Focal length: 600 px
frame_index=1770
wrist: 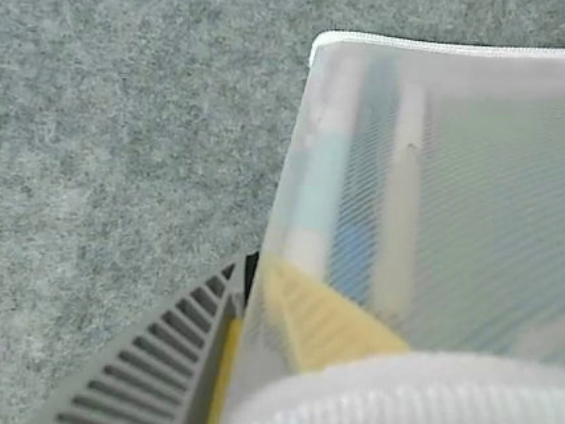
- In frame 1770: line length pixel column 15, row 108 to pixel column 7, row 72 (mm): 14
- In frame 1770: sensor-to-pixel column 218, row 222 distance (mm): 250
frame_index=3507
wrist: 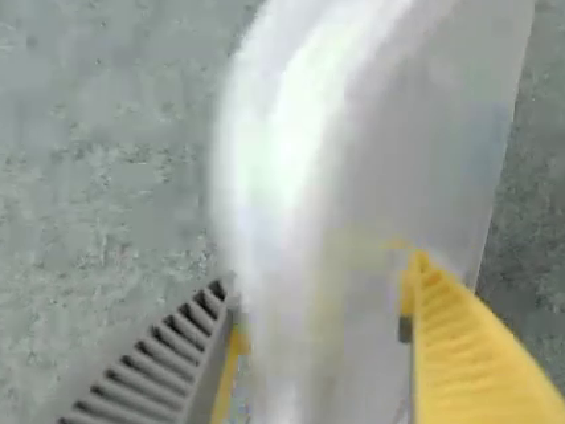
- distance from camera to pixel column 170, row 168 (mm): 283
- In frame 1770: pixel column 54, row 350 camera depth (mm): 252
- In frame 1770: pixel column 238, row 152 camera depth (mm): 247
